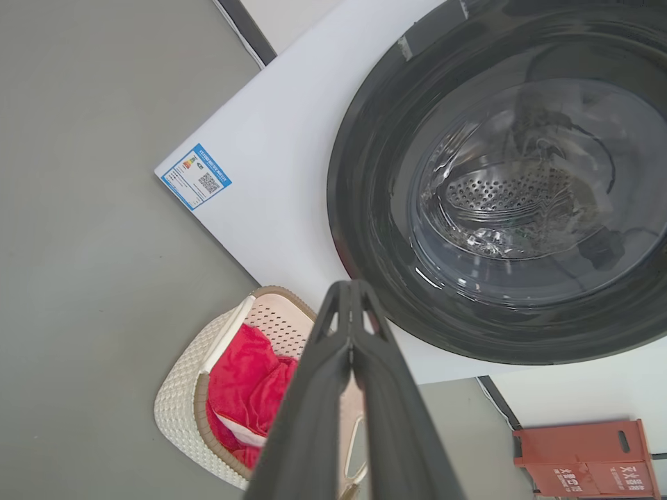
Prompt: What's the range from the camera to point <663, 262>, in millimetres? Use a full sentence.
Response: Point <663, 262> appears at a camera distance of 367 millimetres.

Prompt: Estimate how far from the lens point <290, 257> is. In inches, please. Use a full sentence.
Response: Looking through the camera, point <290, 257> is about 22.2 inches away.

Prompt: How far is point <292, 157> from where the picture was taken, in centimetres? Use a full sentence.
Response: Seen from the camera, point <292, 157> lies at a depth of 44.8 centimetres.

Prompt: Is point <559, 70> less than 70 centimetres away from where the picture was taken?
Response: Yes.

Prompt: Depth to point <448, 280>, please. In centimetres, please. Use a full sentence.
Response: The range from the camera to point <448, 280> is 48.6 centimetres.

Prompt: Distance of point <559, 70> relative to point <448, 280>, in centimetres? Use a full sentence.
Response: Point <448, 280> and point <559, 70> sit about 28.8 centimetres from each other.

